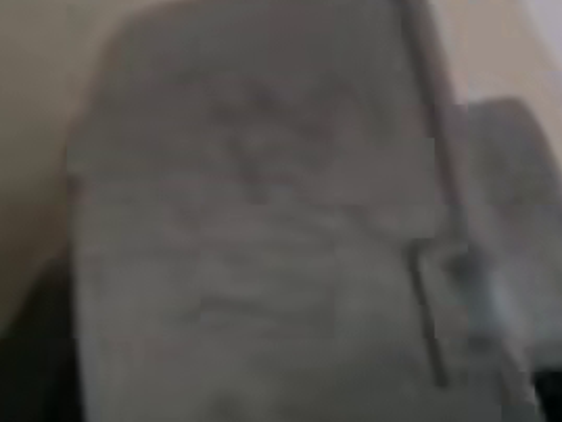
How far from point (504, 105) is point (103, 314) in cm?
5.8

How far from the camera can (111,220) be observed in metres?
0.066

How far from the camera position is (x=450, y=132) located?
65mm

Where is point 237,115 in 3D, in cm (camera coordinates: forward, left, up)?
(6.8, 0.4, 0.8)

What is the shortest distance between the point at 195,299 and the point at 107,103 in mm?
22

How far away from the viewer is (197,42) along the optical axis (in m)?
0.076

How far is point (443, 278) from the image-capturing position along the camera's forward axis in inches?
2.36

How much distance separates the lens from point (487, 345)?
5.8 centimetres

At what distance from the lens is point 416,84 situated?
67mm

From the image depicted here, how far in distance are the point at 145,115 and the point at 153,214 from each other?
0.010m

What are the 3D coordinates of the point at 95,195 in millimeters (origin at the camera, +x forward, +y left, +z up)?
(68, 15, 1)

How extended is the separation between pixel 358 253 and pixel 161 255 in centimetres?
1.5

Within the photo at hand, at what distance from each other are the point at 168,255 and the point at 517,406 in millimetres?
28

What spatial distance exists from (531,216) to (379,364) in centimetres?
3.3

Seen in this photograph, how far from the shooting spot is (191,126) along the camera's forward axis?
0.069 meters

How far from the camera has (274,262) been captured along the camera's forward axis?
6.2cm

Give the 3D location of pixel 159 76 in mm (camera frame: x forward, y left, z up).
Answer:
(74, 11, 12)

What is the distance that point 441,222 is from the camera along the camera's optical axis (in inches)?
2.44
